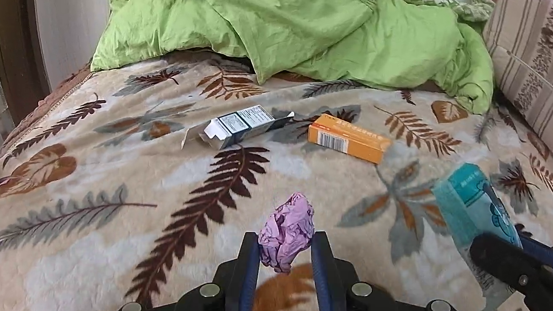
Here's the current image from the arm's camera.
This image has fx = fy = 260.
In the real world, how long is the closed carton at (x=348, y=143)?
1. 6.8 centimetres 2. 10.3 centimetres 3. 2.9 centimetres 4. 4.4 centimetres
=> 2. 10.3 centimetres
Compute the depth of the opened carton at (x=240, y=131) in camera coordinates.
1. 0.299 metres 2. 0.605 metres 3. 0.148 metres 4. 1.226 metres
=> 1. 0.299 metres
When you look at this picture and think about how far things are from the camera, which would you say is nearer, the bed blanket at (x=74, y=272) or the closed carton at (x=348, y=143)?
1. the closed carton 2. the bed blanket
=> 2. the bed blanket
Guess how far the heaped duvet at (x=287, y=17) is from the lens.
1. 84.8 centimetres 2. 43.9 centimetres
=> 2. 43.9 centimetres
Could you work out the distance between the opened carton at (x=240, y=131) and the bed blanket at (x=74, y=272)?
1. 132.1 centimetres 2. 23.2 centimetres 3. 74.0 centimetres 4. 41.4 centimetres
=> 2. 23.2 centimetres
